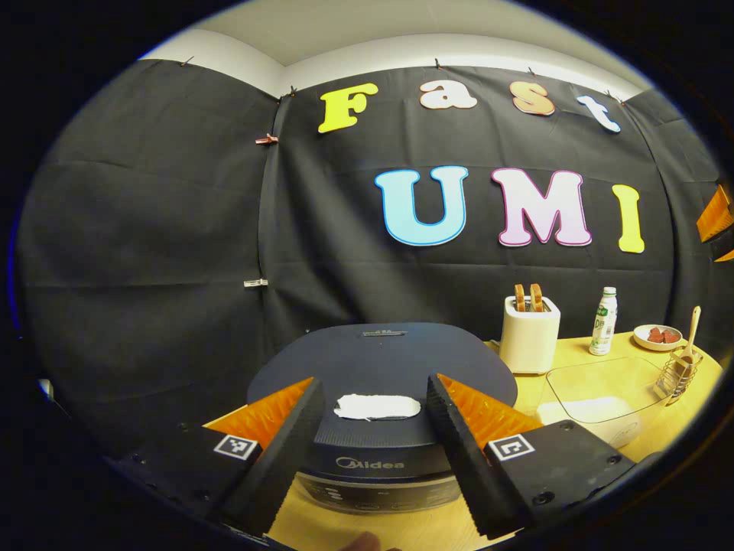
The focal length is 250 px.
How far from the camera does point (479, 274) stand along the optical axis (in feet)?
2.436

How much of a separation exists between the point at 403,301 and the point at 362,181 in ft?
1.696

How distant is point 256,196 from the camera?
0.922 m

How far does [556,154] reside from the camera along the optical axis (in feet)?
1.881

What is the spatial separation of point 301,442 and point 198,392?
2.751 feet

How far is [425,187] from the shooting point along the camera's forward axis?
2.545 ft

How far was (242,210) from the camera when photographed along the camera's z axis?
2.821 ft

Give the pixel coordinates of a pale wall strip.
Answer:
(423, 45)

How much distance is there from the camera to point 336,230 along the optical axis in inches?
34.43

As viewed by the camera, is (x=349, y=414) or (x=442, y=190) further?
(x=442, y=190)

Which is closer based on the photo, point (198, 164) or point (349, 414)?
point (349, 414)

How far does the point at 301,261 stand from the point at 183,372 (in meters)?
0.657

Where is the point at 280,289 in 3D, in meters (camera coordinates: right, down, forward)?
(-0.357, 0.065, 0.967)

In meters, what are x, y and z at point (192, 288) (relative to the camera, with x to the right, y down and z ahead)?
(-0.584, 0.045, 0.664)

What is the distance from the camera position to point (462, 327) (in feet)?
2.534

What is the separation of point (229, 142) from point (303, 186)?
0.416 meters

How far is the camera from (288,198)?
3.104 ft

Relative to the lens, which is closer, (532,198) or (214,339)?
(532,198)
